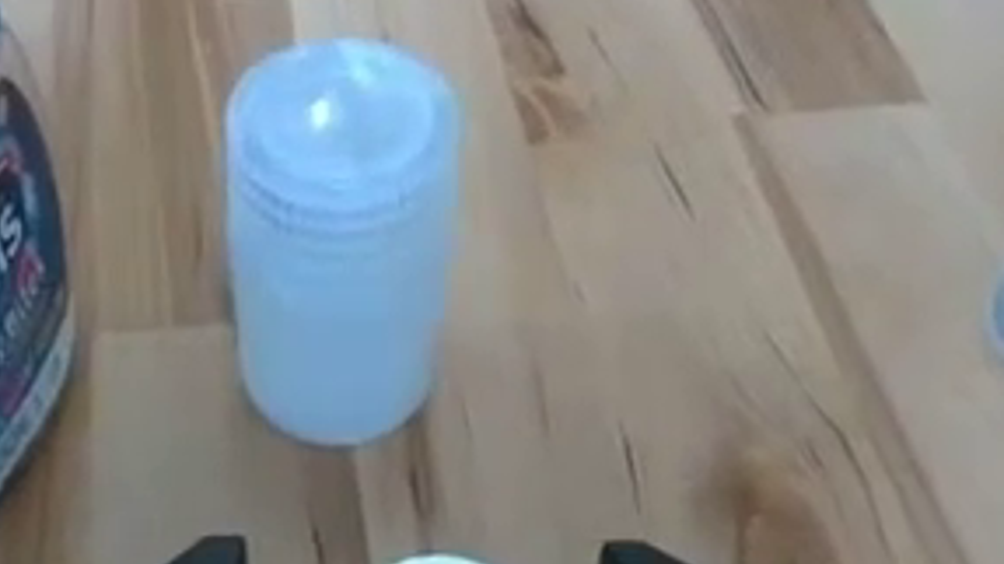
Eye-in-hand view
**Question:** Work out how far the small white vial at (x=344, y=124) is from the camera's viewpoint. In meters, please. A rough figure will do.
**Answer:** Roughly 0.15 meters.

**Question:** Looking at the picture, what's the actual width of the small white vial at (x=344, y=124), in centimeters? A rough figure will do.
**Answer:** Looks like 3 centimeters.

